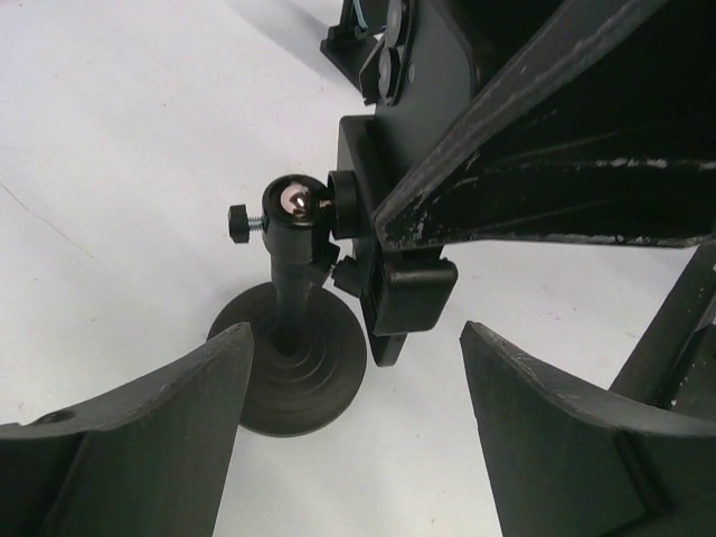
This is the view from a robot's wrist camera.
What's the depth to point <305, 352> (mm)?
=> 310 mm
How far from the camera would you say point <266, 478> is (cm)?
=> 27.3 cm
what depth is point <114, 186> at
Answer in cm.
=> 37.1 cm
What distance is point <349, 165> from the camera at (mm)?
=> 186 mm
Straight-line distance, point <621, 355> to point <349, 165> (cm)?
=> 30.2 cm
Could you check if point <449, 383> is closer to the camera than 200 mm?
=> no
